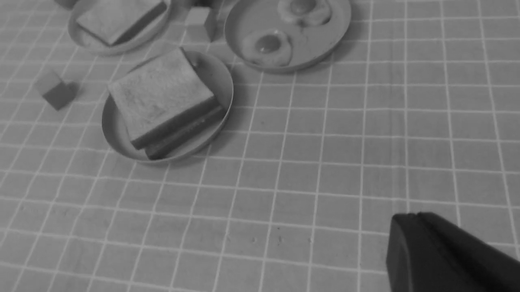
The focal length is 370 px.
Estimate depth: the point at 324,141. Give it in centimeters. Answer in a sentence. I'd say 44.9 centimetres.
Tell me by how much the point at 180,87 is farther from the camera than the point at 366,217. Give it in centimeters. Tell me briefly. Close to 8.8 centimetres.
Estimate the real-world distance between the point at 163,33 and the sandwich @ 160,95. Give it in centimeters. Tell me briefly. Close to 17.8 centimetres.
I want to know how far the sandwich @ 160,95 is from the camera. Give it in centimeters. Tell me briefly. Close to 47.9 centimetres.
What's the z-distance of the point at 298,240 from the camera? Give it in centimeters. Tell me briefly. Roughly 39.2 centimetres from the viewpoint.
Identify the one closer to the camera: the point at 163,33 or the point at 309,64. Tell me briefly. Closer: the point at 309,64
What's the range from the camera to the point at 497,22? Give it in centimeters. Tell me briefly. About 49.1 centimetres.
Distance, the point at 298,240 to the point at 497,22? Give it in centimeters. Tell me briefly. 39.5 centimetres
